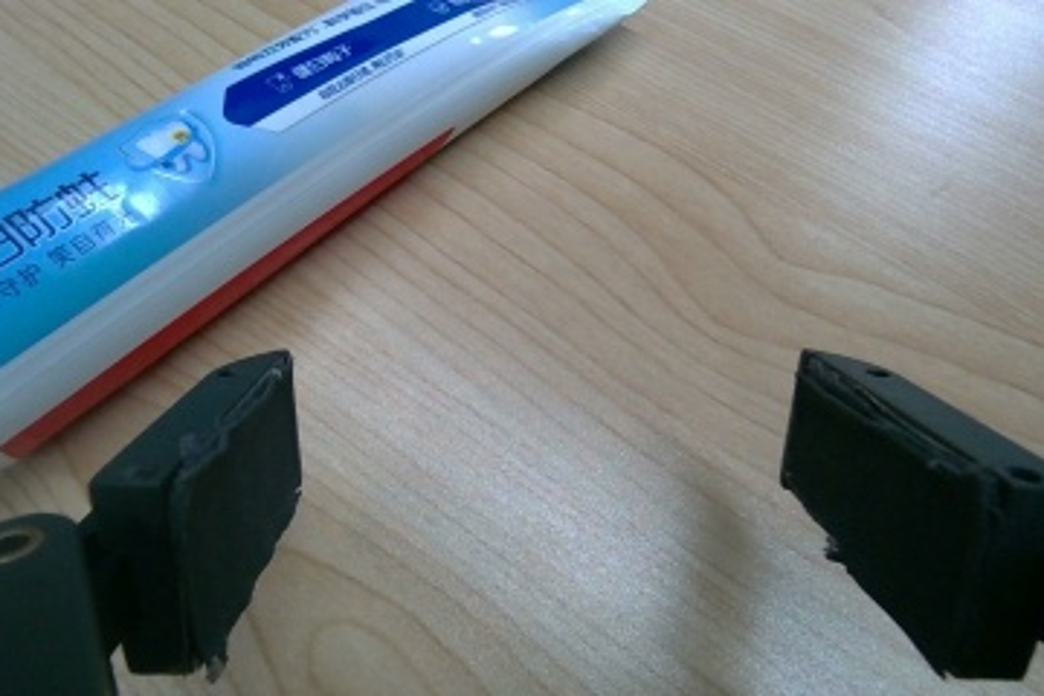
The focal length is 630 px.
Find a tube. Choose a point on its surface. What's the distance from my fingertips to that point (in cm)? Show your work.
Where the fingertips would meet: pixel (536, 384), depth: about 11.2 cm
Tube: pixel (146, 218), depth: about 10.9 cm
Forward = object depth - fingertip depth = 10.9 - 11.2 = -0.3 cm
Right of the fingertips: about -6.8 cm
Down from the fingertips: about -2.9 cm
Distance = sqrt(forward^2 + right^2 + down^2) = sqrt((-0.3)^2 + (-6.8)^2 + (-2.9)^2) = 7.4 cm
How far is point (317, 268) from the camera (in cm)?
14.1
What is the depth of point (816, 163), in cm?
16.0
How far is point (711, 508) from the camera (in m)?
0.117
